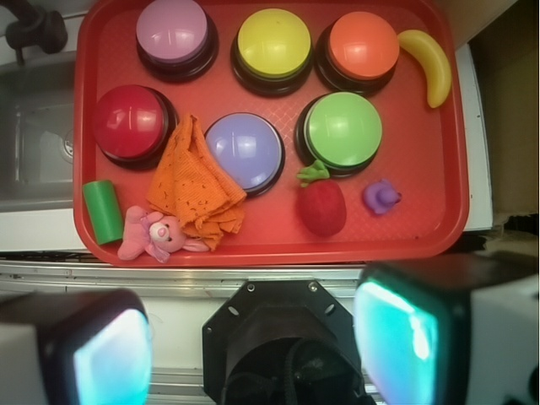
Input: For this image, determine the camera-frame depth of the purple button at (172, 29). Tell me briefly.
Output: Roughly 10.3 inches from the viewpoint.
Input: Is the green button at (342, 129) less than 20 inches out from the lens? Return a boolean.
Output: true
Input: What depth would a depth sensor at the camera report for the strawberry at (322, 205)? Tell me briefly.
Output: 9.9 inches, roughly.
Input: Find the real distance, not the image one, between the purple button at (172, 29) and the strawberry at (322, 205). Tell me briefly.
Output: Straight line: 8.8 inches.
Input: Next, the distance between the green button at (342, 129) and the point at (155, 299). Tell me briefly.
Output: Estimated: 9.9 inches.
